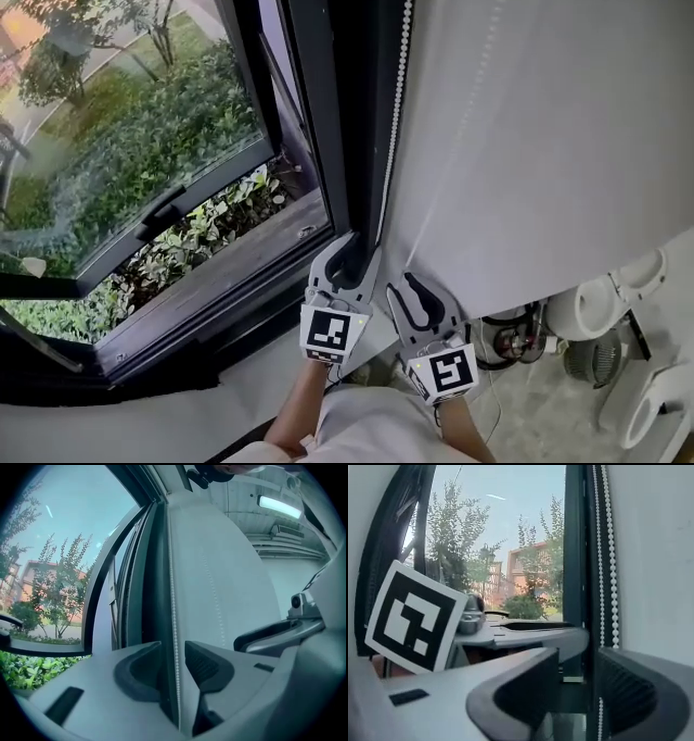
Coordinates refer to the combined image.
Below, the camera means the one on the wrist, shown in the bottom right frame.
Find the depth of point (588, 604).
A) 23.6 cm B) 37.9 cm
A
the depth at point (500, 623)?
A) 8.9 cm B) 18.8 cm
B
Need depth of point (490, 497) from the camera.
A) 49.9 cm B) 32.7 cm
A
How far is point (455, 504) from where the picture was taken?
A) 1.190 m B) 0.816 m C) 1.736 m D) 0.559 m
D
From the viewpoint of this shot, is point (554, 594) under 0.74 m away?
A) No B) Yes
B
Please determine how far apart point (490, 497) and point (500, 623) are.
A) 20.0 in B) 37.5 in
A
